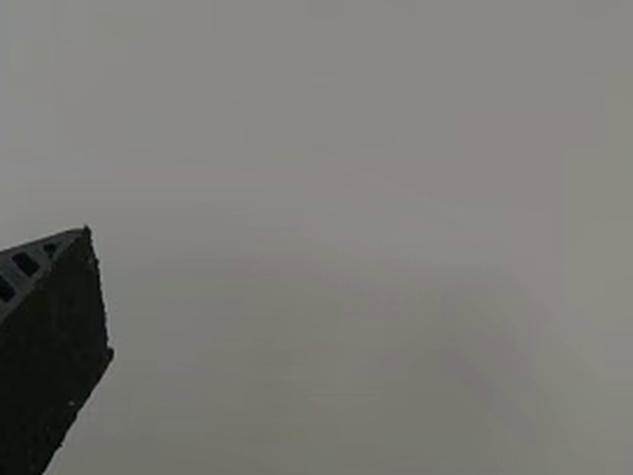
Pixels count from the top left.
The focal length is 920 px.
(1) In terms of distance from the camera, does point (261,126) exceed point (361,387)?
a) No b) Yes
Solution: b
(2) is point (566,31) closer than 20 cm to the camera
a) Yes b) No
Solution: b
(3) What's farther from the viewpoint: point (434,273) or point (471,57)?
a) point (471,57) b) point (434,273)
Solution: a
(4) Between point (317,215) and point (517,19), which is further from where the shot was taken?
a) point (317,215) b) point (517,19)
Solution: b
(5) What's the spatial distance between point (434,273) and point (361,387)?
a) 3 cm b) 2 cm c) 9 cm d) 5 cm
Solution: d
